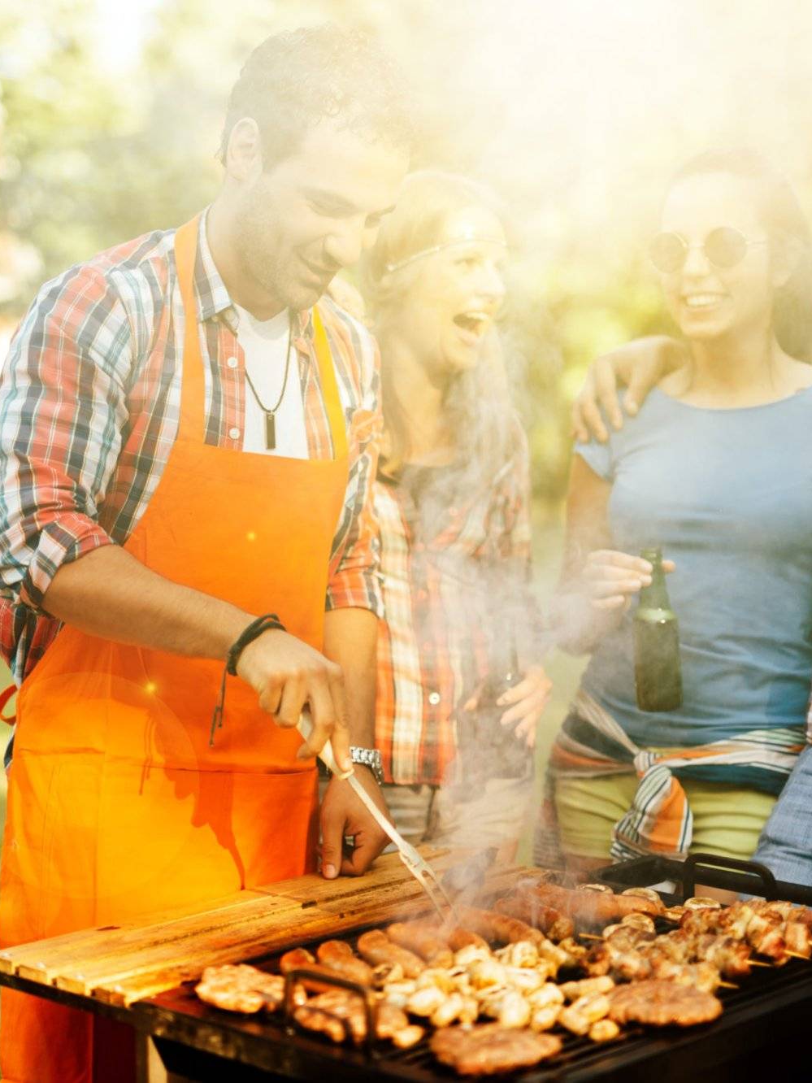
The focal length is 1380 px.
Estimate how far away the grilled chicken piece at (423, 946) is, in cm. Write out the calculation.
Edges: (391, 924), (450, 964)
Actual size ≈ 13.5 cm
Size in pixels = √((450 − 391)² + (964 − 924)²) = 71 px
Depth = focal length × actual size ÷ size in pixels = 1380 × 13.5 ÷ 71 = 262.4 cm
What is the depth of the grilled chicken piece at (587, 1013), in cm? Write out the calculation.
Edges: (565, 1029), (604, 993)
Actual size ≈ 8.5 cm
Size in pixels = √((604 − 565)² + (1029 − 993)²) = 53 px
Depth = focal length × actual size ÷ size in pixels = 1380 × 8.5 ÷ 53 = 221.3 cm
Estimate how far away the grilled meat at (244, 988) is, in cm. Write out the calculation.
Edges: (199, 980), (284, 996)
Actual size ≈ 13.8 cm
Size in pixels = √((284 − 199)² + (996 − 980)²) = 86 px
Depth = focal length × actual size ÷ size in pixels = 1380 × 13.8 ÷ 86 = 221.4 cm
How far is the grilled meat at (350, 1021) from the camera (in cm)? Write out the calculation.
Edges: (294, 1008), (424, 1033)
Actual size ≈ 20.6 cm
Size in pixels = √((424 − 294)² + (1033 − 1008)²) = 132 px
Depth = focal length × actual size ÷ size in pixels = 1380 × 20.6 ÷ 132 = 215.4 cm
